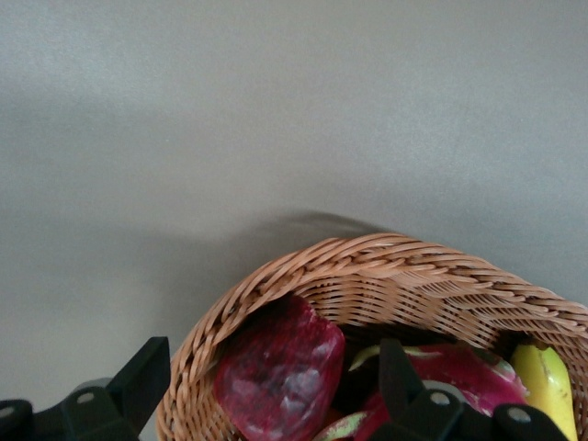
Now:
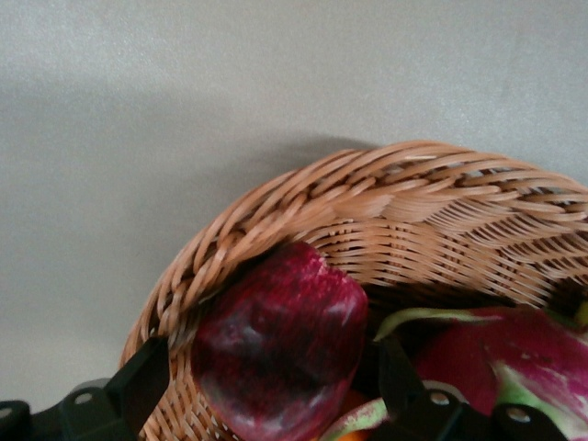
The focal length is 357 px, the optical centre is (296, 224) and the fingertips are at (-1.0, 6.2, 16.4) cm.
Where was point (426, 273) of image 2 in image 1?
[390, 316]
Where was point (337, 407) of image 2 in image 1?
[322, 420]
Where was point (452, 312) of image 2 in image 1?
[406, 349]
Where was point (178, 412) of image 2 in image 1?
[197, 425]
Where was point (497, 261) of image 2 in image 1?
[443, 307]
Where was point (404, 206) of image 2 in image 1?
[372, 272]
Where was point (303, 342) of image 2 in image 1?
[299, 372]
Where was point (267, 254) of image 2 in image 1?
[273, 304]
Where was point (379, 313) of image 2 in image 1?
[354, 347]
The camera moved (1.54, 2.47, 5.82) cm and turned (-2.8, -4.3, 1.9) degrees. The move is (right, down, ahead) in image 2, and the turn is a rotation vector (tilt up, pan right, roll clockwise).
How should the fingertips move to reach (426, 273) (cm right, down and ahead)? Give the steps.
Same point in image 1: (390, 316)
Lens distortion: small
Corrected for the turn = (390, 316) rotated by (2.8, 4.3, -1.9) degrees = (421, 296)
Parallax in y = 296 - 273 = 23 px
Pixels from centre = 296 - 224 = 72 px
Depth = (focal length * move down - pixels from centre * move ahead) / parallax = (357 * 2.47 - 72 * 5.82) / 23 = (881.79 - 419.04) / 23 = 462.75 / 23 = 20.1 cm
Right of the camera = (x - centre x) * depth / focal length = (426 - 296) * 20.1 / 357 = 7.3 cm
Down from the camera = (y - centre y) * depth / focal length = (273 - 224) * 20.1 / 357 = 2.8 cm
From the fingertips = (right, down, depth) - fingertips = (7.3, 2.8, 20.1) - (-1.0, 6.2, 16.4) = (8.3, -3.4, 3.7) cm
Would closing now pinch that exact spot? no
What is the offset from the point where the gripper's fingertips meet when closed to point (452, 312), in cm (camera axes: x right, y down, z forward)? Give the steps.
Same point in image 1: (406, 349)
Lens distortion: small
Corrected for the turn = (406, 349) rotated by (2.8, 4.3, -1.9) degrees = (438, 329)
Parallax in y = 329 - 312 = 17 px
Pixels from centre = 329 - 224 = 105 px
Depth = (focal length * move down - pixels from centre * move ahead) / parallax = (357 * 2.47 - 105 * 5.82) / 17 = (881.79 - 611.1) / 17 = 270.69 / 17 = 15.9 cm
Right of the camera = (x - centre x) * depth / focal length = (452 - 296) * 15.9 / 357 = 6.9 cm
Down from the camera = (y - centre y) * depth / focal length = (312 - 224) * 15.9 / 357 = 3.9 cm
From the fingertips = (right, down, depth) - fingertips = (6.9, 3.9, 15.9) - (-1.0, 6.2, 16.4) = (7.9, -2.3, -0.5) cm
Would closing now pinch that exact spot? no
